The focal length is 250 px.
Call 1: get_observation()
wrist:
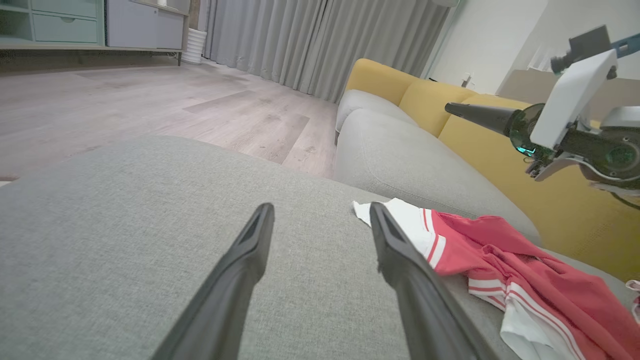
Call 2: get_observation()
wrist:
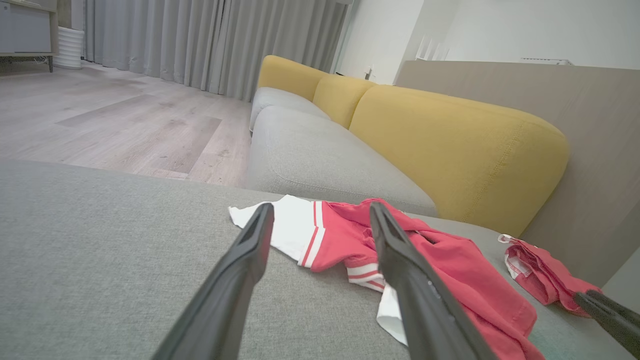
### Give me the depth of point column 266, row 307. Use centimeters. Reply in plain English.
About 21.0 cm from the camera.

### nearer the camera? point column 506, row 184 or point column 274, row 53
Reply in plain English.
Pretty sure it's point column 506, row 184.

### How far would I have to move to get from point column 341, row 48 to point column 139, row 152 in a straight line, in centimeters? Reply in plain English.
roughly 277.6 cm

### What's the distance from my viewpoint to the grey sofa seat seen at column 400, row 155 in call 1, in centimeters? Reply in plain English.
The depth is 77.0 cm.

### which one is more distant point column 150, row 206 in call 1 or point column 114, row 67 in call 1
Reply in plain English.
The farther one is point column 114, row 67 in call 1.

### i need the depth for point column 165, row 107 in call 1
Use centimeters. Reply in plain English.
Close to 142.3 cm.

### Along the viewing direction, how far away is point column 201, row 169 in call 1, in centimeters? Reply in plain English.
32.4 cm or so.

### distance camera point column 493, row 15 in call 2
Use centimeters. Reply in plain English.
It's roughly 132.6 cm from the lens.

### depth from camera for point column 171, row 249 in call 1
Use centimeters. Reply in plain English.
Close to 20.4 cm.

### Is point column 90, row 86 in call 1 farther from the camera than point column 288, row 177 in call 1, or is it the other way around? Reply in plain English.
Point column 90, row 86 in call 1 lies farther out.

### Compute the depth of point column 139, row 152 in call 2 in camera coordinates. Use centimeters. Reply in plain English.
About 116.9 cm.

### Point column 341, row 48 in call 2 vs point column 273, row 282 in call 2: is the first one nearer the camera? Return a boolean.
False

